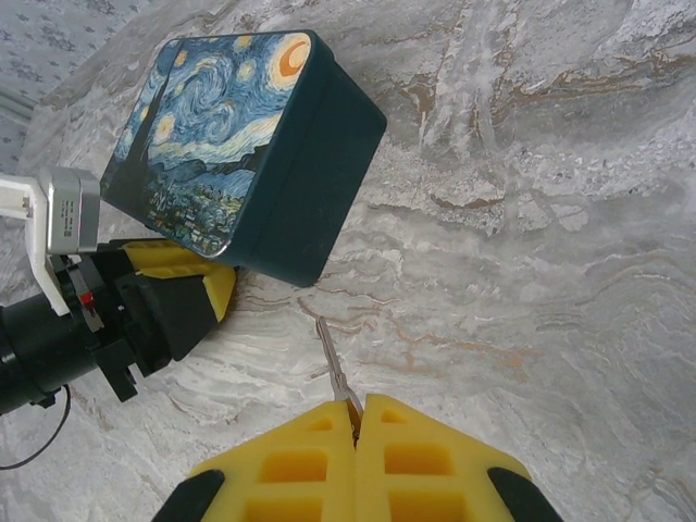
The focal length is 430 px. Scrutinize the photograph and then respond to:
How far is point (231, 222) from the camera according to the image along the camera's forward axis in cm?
21.0

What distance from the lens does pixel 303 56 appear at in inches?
8.39

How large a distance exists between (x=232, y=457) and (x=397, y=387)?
15.7 centimetres

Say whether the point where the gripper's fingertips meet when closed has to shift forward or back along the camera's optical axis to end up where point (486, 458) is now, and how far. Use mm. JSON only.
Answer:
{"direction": "back", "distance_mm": 27}

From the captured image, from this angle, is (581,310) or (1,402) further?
(1,402)

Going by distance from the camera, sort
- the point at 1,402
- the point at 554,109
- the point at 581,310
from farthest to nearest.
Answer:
the point at 1,402 > the point at 554,109 > the point at 581,310

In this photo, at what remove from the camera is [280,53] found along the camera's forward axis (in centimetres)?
22.5

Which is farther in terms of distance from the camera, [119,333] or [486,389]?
[119,333]

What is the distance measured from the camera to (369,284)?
0.798ft

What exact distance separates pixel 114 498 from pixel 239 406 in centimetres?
14.6

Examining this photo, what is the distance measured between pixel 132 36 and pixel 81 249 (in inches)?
18.71

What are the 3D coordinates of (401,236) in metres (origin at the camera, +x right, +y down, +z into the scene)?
(0.029, -0.014, 0.240)

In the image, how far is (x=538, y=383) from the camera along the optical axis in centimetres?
18.0

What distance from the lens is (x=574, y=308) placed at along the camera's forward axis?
18.1 centimetres

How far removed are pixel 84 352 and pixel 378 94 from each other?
0.24 meters

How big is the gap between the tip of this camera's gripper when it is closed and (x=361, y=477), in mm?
32

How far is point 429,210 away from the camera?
0.769 ft

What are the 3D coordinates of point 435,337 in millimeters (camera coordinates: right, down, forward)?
(43, 38, 212)

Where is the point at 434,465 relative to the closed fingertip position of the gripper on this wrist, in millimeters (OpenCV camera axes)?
(13, 0, -21)

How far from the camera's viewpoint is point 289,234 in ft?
0.77

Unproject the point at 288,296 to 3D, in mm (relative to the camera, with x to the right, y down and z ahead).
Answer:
(-39, 23, 276)

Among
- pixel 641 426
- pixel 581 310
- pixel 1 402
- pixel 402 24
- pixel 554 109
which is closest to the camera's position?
pixel 641 426

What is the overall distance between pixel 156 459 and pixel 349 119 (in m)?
0.27

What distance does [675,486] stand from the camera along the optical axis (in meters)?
0.15

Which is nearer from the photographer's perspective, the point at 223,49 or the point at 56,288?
the point at 56,288

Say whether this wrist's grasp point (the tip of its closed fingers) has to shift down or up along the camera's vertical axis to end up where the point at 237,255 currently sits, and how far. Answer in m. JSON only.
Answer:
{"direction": "up", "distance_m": 0.039}

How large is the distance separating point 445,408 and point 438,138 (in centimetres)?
14.7
